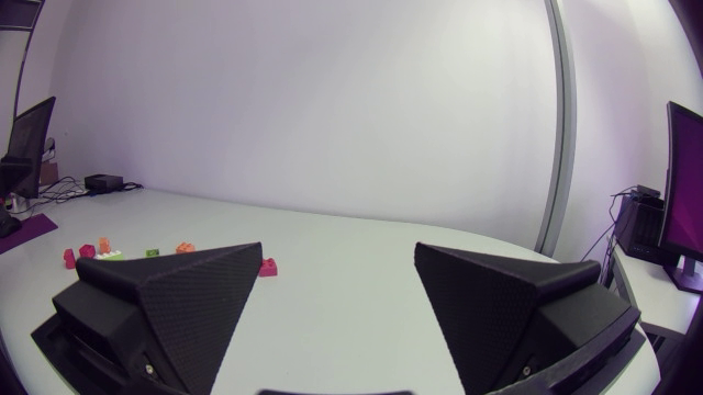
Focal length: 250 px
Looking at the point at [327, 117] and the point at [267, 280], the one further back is the point at [327, 117].
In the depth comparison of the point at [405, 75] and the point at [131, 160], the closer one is the point at [405, 75].
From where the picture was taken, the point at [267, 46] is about 73.0 centimeters away.
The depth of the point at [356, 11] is 67.8 centimeters.
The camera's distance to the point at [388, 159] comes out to 77.1 centimeters.
